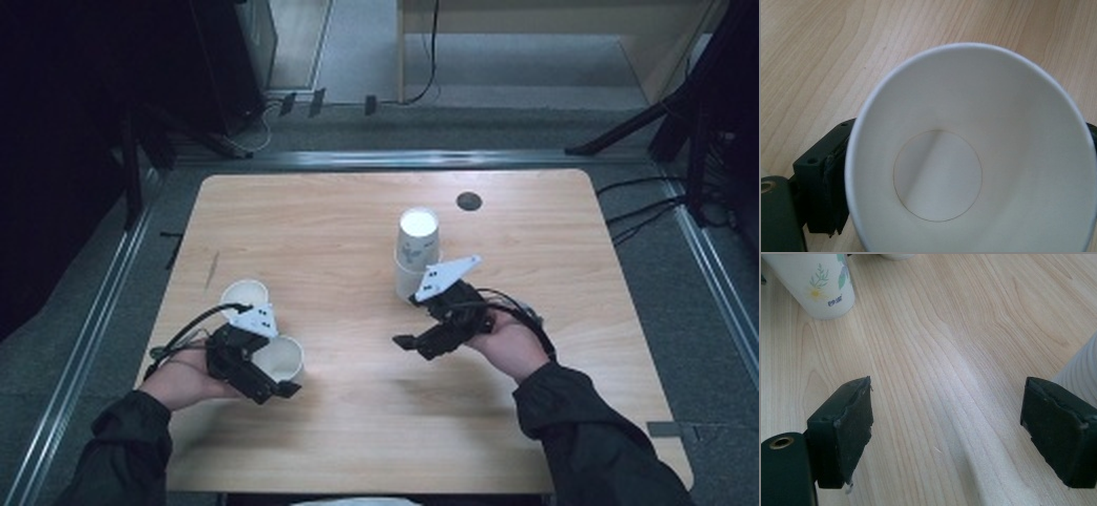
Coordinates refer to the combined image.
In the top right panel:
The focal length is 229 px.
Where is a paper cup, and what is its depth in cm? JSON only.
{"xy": [972, 157], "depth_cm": 12.9}
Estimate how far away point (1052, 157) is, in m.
0.080
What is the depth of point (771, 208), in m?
0.054
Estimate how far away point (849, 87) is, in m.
0.144
